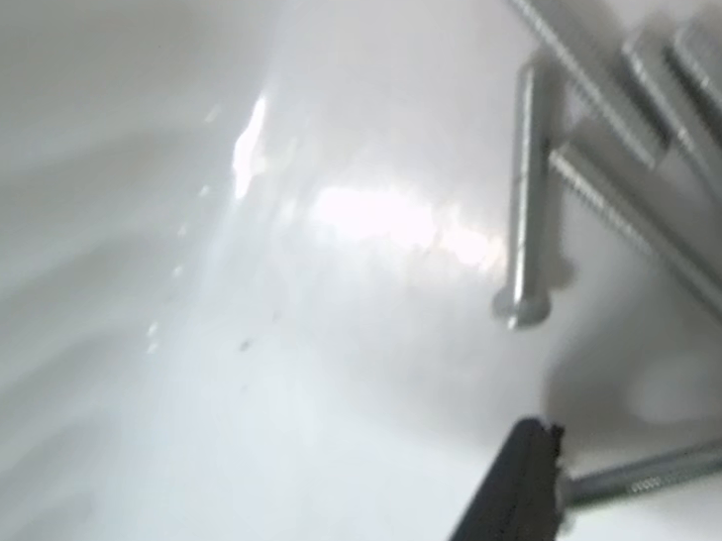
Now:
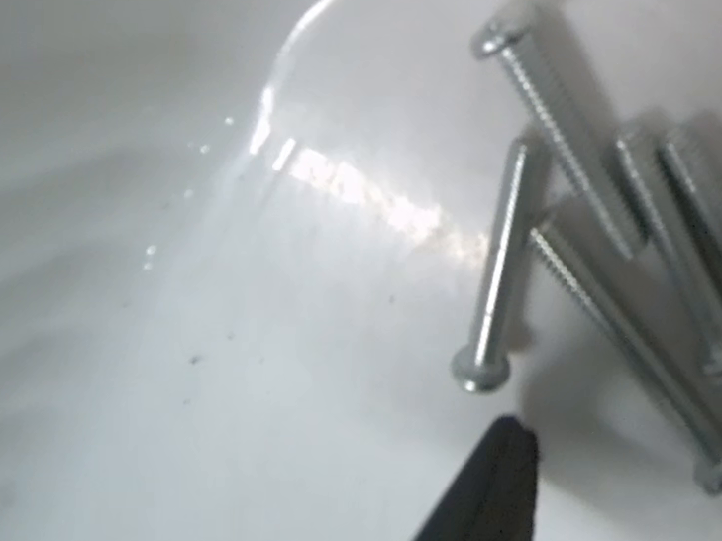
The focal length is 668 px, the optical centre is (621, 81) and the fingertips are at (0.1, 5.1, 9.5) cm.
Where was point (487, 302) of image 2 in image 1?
[518, 237]
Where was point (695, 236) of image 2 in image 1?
[716, 132]
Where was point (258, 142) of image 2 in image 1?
[272, 107]
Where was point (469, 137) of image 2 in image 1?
[477, 70]
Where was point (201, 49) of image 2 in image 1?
[203, 19]
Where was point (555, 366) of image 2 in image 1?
[595, 292]
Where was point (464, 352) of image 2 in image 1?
[503, 291]
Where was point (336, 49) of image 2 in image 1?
out of view
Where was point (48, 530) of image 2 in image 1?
[127, 536]
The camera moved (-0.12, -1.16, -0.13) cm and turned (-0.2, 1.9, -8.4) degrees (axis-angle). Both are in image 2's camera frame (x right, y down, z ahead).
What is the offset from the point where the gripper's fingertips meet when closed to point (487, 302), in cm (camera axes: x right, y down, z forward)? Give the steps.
Match in image 1: (518, 237)
Lens distortion: small
Without the rotation = (518, 237) rotated by (0.2, -1.9, 8.4) degrees = (474, 217)
Parallax in y = 217 − 302 = -85 px
Pixels from centre = 217 − 81 = 136 px
Depth = (focal length × move down − pixels from centre × move ahead) ÷ parallax = (668 × (-1.16) − 136 × (-0.13)) ÷ (-85) = (-774.88 − (-17.68)) ÷ (-85) = -757.2 ÷ (-85) = 8.9 cm
Right of the camera = (x − centre x) × depth ÷ focal length = (487 − 621) × 8.9 ÷ 668 = -1.8 cm
Down from the camera = (y − centre y) × depth ÷ focal length = (302 − 81) × 8.9 ÷ 668 = 2.9 cm
From the fingertips = (right, down, depth) − fingertips = (-1.8, 2.9, 8.9) − (0.1, 5.1, 9.5) = (-1.9, -2.2, -0.6) cm
Would the fingertips close on that exact spot? no
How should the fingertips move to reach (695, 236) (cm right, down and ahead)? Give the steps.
Match in image 1: (716, 132)
Lens distortion: small
Without the rotation = (716, 132) rotated by (0.2, -1.9, 8.4) degrees = (685, 141)
Parallax in y = 141 − 236 = -95 px
Pixels from centre = 141 − 81 = 60 px
Depth = (focal length × move down − pixels from centre × move ahead) ÷ parallax = (668 × (-1.16) − 60 × (-0.13)) ÷ (-95) = (-774.88 − (-7.8)) ÷ (-95) = -767.08 ÷ (-95) = 8.1 cm
Right of the camera ≈ 0.9 cm
Down from the camera ≈ 1.7 cm
From the fingertips = (right, down, depth) − fingertips = (0.9, 1.7, 8.1) − (0.1, 5.1, 9.5) = (0.8, -3.4, -1.4) cm
Would the fingertips close on that exact spot? no
